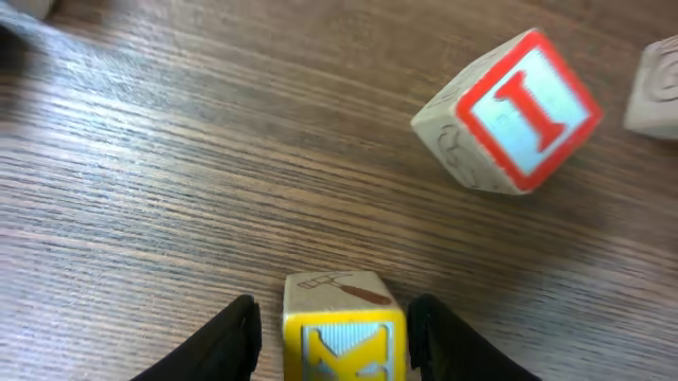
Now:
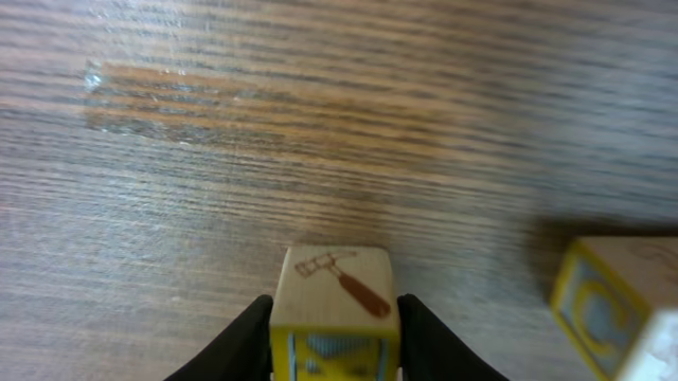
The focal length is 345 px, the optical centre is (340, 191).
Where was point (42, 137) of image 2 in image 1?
out of view
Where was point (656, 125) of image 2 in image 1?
out of view
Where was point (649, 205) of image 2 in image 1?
out of view
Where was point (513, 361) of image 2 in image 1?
out of view
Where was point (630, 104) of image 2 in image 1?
out of view
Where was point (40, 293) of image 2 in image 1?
out of view
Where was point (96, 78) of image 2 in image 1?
out of view
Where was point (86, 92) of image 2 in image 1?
out of view
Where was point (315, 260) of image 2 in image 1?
moved
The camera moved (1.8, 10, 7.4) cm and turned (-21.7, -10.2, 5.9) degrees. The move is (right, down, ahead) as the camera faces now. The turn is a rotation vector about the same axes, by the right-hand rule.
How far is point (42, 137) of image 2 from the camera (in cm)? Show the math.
Same point in image 1: out of view, so can't triangulate
Depth by eye ≈ 9.0 cm
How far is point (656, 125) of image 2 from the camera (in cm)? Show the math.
Same point in image 1: out of view, so can't triangulate
Depth by eye ≈ 8.4 cm
